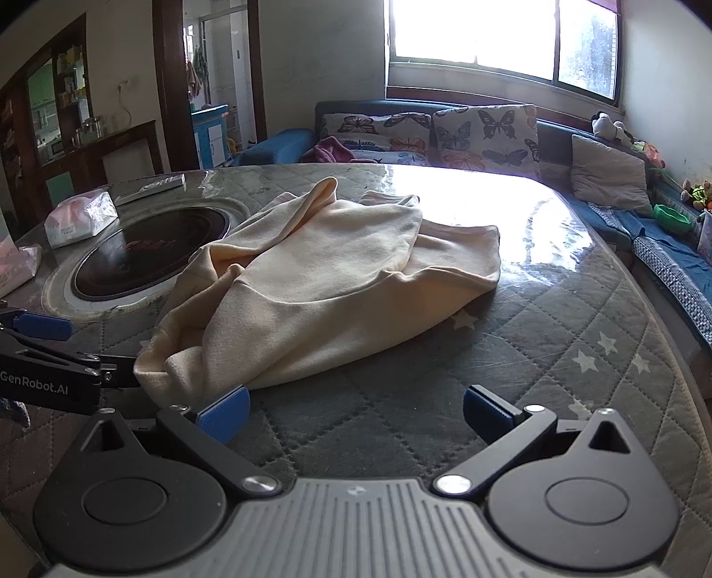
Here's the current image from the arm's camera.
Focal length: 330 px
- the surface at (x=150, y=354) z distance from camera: 0.166 metres.
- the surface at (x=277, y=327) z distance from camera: 0.199 metres.
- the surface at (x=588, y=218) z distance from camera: 1.231 metres.
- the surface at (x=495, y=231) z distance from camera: 0.314 metres.
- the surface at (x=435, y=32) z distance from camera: 1.830 metres.
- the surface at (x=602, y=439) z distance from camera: 0.066 metres.
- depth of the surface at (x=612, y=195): 1.367 metres.
